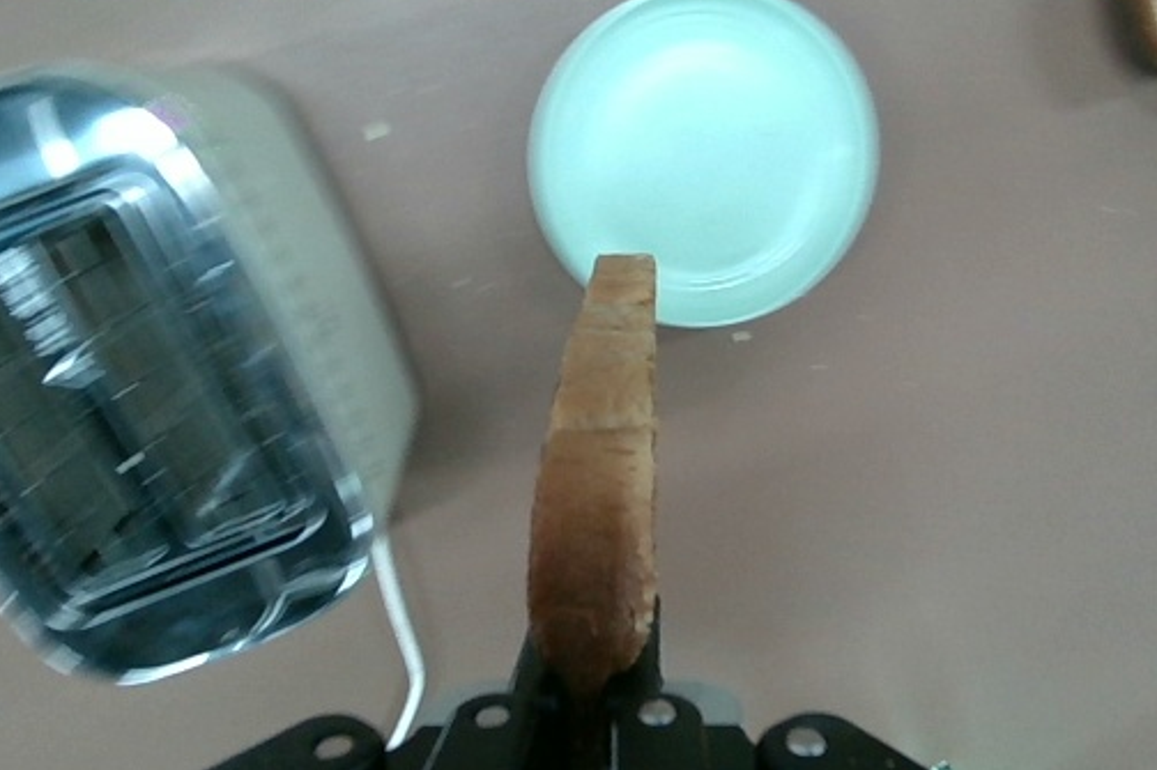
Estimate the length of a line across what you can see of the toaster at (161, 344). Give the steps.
True span ≈ 25.4 cm
Edge pixels: (161, 77), (161, 676)
Apparent span = 676 − 77 = 599 px
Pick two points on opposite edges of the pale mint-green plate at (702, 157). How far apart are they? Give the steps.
True span ≈ 20.7 cm
Edge pixels: (550, 72), (859, 230)
Apparent span = √((859 − 550)² + (230 − 72)²) = 347 px
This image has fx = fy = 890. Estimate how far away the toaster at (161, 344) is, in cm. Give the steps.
Distance = focal length × true span / apparent span = 890 × 25.4 / 599 = 37.7 cm
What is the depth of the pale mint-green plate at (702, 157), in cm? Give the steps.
Distance = focal length × true span / apparent span = 890 × 20.7 / 347 = 53.1 cm
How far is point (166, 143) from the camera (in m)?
0.33
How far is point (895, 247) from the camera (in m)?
0.57
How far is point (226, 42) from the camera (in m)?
0.49
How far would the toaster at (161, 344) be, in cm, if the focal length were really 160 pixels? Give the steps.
Distance = focal length × true span / apparent span = 160 × 25.4 / 599 = 6.8 cm
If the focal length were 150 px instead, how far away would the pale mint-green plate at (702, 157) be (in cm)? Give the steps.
Distance = focal length × true span / apparent span = 150 × 20.7 / 347 = 8.9 cm
